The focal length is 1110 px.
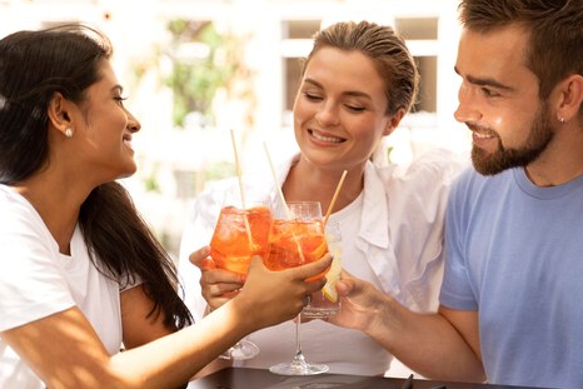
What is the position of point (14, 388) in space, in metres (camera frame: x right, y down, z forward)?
(-0.62, 0.44, 2.51)

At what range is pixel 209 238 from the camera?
3.24 meters

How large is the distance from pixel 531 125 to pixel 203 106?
36.7 ft

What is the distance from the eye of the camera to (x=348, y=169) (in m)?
3.31

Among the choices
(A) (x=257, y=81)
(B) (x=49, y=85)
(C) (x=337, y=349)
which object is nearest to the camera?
(B) (x=49, y=85)

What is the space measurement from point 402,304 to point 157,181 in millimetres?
10628

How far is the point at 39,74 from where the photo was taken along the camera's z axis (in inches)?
105

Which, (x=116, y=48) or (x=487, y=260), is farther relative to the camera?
(x=116, y=48)

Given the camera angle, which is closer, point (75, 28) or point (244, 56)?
point (75, 28)

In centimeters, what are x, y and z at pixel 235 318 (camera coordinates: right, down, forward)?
(-12, 26, 235)

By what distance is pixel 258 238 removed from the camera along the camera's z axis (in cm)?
253

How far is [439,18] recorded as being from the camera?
523 inches

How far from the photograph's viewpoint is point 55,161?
2.67 m

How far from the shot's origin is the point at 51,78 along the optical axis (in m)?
2.65

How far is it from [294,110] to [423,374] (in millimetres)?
854

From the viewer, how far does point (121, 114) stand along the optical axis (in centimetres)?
275

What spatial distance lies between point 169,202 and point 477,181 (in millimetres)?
10701

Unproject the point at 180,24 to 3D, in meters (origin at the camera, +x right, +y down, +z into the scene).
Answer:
(-1.37, -2.11, 13.85)

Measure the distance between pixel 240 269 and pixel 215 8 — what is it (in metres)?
11.7

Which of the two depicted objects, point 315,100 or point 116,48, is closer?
point 315,100

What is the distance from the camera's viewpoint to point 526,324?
289 centimetres

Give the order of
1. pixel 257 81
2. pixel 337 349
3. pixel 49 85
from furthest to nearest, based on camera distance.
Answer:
pixel 257 81
pixel 337 349
pixel 49 85

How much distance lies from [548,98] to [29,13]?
12.5 metres
